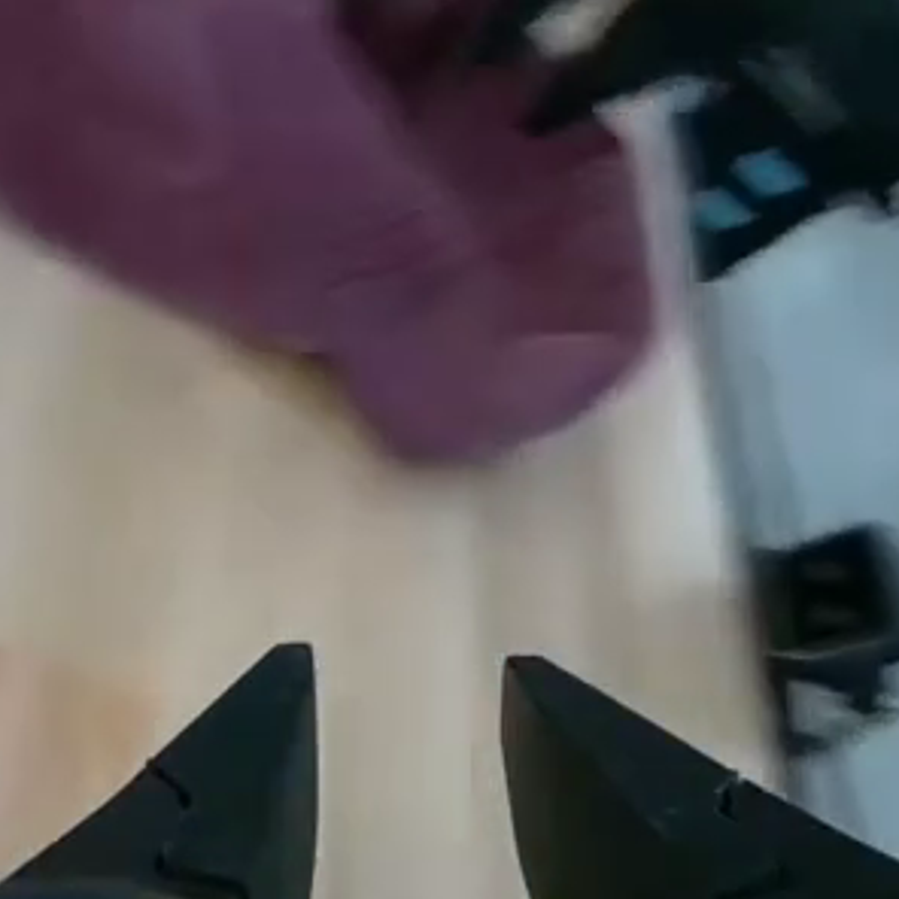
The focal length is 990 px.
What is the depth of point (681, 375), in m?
0.53
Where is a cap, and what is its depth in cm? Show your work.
Location: (268, 180)
Edge pixels: (4, 214), (639, 214)
Apparent span = 639 - 4 = 635 px
True span ~ 19.9 cm
Distance = focal length * true span / apparent span = 990 * 19.9 / 635 = 31.0 cm
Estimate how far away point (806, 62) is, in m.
0.28
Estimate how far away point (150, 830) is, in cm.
6.7
